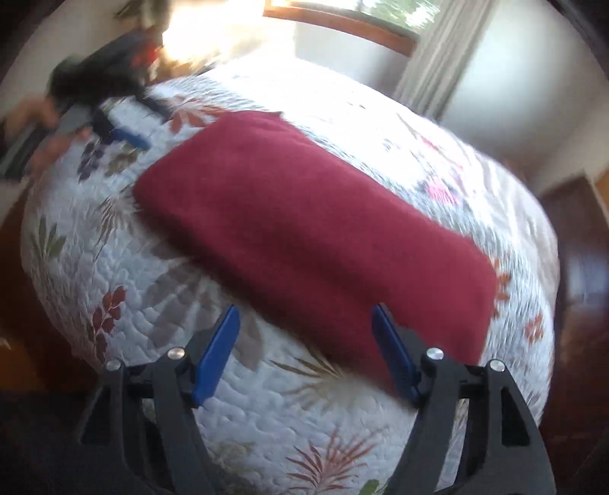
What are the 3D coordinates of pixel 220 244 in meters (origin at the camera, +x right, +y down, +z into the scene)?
(-0.087, -0.005, 0.230)

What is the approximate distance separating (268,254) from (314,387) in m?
0.141

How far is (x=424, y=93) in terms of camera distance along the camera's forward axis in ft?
3.990

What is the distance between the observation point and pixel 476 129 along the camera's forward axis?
120.6 centimetres

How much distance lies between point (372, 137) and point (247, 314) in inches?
30.96

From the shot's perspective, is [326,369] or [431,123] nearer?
[326,369]

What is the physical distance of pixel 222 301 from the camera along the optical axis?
0.215 metres

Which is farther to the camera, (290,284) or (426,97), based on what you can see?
(426,97)

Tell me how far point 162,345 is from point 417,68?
1835 mm

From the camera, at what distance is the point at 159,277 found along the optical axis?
216mm

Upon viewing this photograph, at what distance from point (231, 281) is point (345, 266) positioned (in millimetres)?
114

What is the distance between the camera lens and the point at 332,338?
0.699 feet

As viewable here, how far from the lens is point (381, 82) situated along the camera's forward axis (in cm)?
143.1

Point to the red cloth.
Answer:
(305, 229)

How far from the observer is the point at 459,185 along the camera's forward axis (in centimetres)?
69.7

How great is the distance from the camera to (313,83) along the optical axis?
917 mm

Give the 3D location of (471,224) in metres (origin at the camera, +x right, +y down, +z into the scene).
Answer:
(0.348, -0.053, 0.400)

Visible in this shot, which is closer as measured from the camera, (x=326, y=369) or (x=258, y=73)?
(x=326, y=369)
